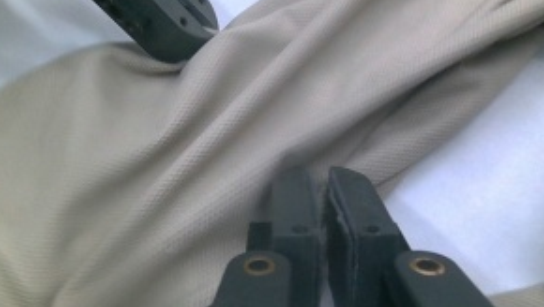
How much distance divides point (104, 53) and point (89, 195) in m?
0.066

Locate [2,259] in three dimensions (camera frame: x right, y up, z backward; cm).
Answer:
(-6.8, -2.7, -10.2)

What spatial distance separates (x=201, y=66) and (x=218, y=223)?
5.5 centimetres

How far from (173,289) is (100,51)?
10.2 cm

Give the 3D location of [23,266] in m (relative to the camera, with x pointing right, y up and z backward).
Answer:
(-0.061, -0.028, -0.100)

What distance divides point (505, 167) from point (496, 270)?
0.154 feet

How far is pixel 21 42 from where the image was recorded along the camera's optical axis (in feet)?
0.585

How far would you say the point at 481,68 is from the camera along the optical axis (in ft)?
0.406

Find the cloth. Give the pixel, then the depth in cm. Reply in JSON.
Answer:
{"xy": [117, 184], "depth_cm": 12.0}

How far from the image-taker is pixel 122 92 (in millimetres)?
147

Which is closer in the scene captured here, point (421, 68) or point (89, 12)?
point (421, 68)

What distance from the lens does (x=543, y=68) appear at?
0.127 meters

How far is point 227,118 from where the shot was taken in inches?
4.53

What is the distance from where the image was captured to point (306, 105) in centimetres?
12.4

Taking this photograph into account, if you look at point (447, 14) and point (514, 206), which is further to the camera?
point (447, 14)

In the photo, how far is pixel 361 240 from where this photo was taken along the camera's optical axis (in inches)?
2.95

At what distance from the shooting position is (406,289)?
0.206ft

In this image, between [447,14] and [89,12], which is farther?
[89,12]
